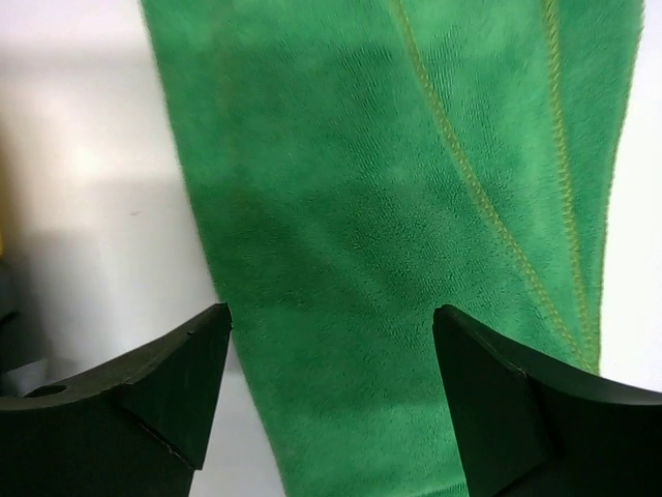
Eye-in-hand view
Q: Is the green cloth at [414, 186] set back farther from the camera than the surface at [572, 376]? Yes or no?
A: Yes
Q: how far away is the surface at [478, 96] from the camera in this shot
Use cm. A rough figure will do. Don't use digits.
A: Fifteen centimetres
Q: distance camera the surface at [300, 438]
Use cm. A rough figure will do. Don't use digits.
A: Nineteen centimetres
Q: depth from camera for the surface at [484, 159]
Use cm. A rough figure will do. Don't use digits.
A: Sixteen centimetres
